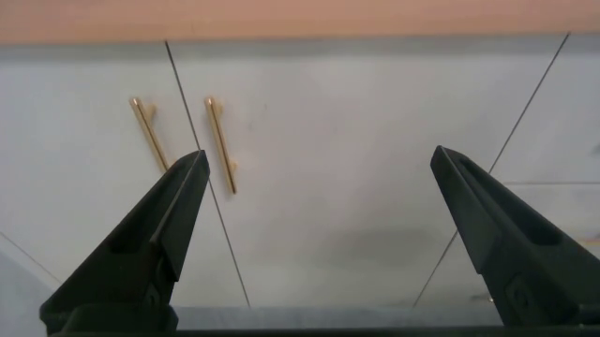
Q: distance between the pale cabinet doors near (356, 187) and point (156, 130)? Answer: Around 28.4 centimetres
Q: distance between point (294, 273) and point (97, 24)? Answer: Around 54.7 centimetres
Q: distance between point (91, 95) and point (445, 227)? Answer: Around 55.3 centimetres
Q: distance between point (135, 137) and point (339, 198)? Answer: Around 29.8 centimetres
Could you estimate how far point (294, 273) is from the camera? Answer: Around 65.2 centimetres
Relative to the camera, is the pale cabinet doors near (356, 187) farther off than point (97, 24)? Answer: Yes
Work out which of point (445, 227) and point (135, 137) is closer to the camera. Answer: Point (135, 137)
